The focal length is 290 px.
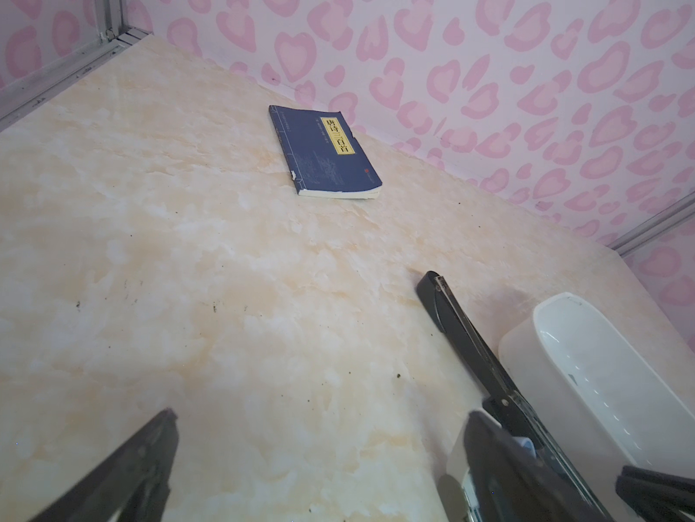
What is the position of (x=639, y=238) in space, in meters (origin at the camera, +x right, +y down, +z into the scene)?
(0.707, -0.052, 0.794)

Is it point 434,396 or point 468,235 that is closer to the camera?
point 434,396

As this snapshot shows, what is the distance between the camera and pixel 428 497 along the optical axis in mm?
239

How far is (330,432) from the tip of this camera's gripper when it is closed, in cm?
15.6

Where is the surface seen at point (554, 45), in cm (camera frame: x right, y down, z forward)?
(33.9, -33.3, 52.1)

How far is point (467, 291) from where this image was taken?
0.422 metres

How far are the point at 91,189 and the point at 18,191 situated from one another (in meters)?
0.050

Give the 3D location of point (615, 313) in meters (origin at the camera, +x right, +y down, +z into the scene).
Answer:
(0.485, 0.089, 0.589)

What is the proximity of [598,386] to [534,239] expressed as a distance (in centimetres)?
29.1

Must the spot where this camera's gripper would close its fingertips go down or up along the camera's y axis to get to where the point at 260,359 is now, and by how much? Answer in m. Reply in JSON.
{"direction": "down", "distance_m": 0.025}

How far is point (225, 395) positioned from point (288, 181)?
0.260 meters

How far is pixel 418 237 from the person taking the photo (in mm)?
447

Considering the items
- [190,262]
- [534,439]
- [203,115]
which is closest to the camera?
[190,262]

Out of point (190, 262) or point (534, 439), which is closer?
point (190, 262)

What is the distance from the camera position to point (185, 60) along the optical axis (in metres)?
0.445

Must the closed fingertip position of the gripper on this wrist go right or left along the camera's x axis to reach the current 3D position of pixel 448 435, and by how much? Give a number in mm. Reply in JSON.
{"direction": "right", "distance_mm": 101}

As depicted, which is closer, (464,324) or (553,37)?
(464,324)

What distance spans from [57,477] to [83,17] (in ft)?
1.900

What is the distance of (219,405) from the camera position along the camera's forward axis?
8.02 inches

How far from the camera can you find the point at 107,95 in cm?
32.4

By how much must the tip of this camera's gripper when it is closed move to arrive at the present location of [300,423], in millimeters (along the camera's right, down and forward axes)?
(-27, 67, 130)

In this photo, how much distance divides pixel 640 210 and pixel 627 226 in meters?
0.049

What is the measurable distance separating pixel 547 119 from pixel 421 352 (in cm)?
54.2

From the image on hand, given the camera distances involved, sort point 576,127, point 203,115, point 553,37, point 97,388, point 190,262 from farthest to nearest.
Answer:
point 576,127
point 553,37
point 203,115
point 190,262
point 97,388

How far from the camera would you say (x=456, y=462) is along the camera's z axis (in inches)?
9.43

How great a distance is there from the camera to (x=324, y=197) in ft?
1.308

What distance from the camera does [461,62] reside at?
0.530 meters
